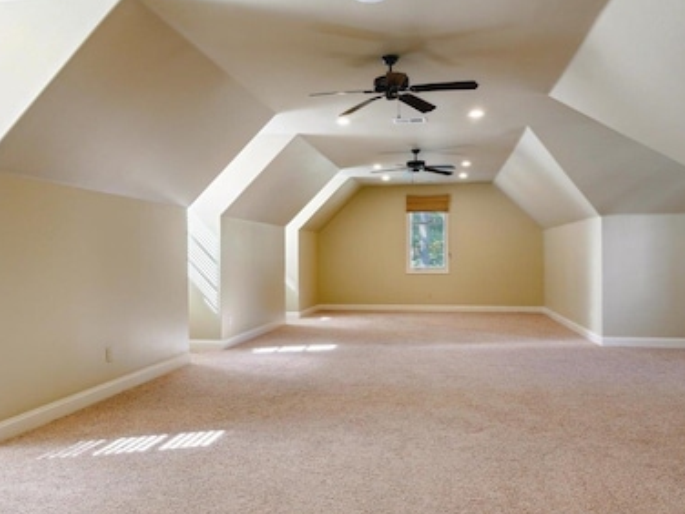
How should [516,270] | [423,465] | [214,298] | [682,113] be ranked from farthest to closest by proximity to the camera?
[516,270] > [214,298] > [682,113] > [423,465]

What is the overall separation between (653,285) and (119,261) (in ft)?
22.2

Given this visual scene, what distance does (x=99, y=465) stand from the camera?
359 centimetres

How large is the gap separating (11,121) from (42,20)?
2.05ft

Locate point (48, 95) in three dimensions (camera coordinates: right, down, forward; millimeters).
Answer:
(-1791, -985, 3814)

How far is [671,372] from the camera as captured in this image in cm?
707

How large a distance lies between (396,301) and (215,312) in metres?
6.81

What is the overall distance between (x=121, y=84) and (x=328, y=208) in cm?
889

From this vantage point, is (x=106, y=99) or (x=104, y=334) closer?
(x=106, y=99)

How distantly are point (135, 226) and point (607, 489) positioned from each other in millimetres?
4235

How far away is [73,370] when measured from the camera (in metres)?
4.82

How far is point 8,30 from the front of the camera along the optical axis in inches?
148

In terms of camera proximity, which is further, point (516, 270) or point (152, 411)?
point (516, 270)

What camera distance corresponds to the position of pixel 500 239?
14.1 m

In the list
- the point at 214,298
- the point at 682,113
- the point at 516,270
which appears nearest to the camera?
the point at 682,113

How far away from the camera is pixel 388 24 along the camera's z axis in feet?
14.4

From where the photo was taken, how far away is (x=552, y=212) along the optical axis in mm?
11467

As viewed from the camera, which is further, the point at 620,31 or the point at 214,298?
the point at 214,298

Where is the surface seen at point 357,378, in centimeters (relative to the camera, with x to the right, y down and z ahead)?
(13, 118, 648)

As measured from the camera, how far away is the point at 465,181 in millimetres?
13746

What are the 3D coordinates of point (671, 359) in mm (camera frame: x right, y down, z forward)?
(3625, 1150, 7896)

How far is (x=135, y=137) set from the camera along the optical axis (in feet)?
16.6

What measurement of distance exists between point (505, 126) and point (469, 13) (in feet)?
12.4
